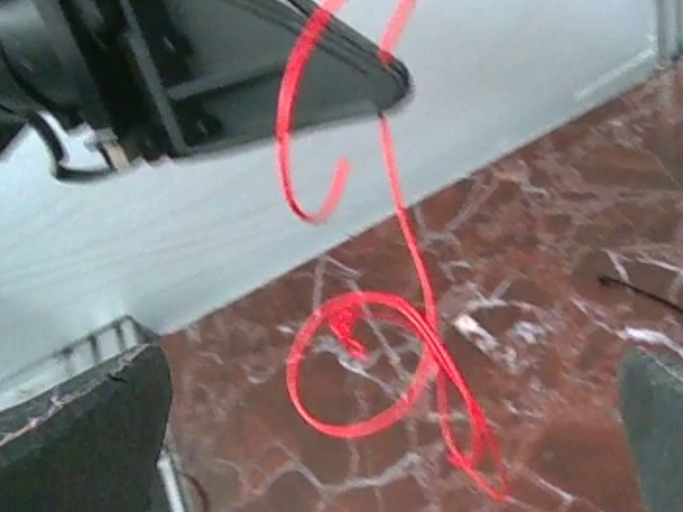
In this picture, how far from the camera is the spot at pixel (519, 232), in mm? 749
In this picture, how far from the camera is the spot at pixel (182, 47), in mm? 259
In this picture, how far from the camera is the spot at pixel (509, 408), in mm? 610
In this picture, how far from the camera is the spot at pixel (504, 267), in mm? 724
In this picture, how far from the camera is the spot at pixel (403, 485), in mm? 593
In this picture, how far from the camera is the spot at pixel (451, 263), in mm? 752
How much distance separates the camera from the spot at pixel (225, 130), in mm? 268
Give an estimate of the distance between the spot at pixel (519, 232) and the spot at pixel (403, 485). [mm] 287
